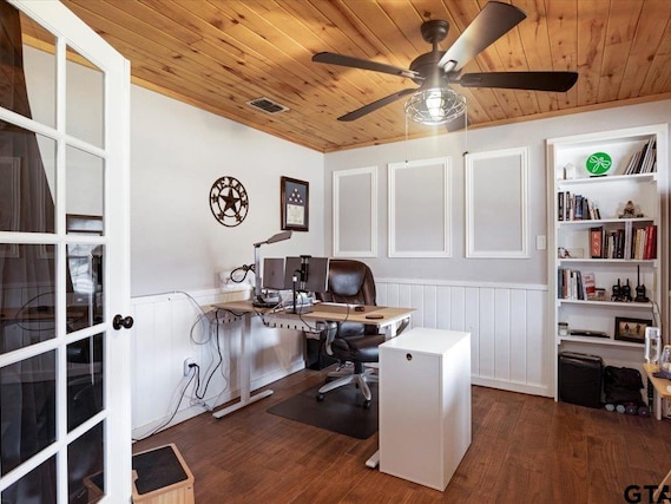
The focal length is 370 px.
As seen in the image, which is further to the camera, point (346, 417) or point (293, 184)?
point (293, 184)

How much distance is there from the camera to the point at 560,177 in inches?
120

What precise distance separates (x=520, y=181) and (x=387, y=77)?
1.59 meters

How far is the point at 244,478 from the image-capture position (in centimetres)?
206

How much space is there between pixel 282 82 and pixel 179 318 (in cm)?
184

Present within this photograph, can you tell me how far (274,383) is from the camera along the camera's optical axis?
11.5ft

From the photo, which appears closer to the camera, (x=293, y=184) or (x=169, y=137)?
(x=169, y=137)

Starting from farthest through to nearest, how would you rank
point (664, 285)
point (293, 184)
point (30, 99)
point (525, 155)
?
point (293, 184) > point (525, 155) > point (664, 285) > point (30, 99)

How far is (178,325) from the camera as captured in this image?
109 inches

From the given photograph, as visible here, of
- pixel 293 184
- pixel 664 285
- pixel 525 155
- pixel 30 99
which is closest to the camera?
pixel 30 99

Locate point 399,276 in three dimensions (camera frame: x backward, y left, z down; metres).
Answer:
(-3.90, -0.68, 0.26)

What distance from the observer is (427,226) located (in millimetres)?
3725

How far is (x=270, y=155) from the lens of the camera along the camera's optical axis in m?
3.63

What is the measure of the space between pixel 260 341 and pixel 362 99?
2267 millimetres

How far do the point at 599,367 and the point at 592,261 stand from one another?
828 millimetres

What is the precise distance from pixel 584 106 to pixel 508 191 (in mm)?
855

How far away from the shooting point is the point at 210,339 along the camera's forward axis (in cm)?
301

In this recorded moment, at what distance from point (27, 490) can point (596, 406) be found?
3419mm

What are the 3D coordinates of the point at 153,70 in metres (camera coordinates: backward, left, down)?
(-2.40, 1.15, -1.15)

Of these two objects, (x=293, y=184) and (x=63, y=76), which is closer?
(x=63, y=76)

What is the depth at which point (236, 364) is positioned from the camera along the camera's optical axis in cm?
322

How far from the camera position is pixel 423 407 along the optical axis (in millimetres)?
1939

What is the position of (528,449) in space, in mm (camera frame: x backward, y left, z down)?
(-2272, -1203, 1224)
